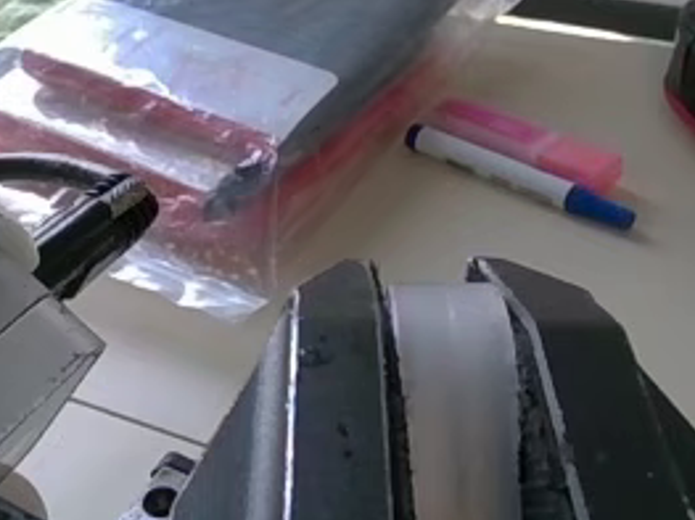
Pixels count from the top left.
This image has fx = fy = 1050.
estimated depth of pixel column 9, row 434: 131 mm
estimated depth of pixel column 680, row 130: 530 mm
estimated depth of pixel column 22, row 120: 476 mm
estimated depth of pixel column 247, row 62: 478 mm
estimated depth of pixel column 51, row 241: 169 mm
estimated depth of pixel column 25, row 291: 134 mm
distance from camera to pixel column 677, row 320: 430 mm
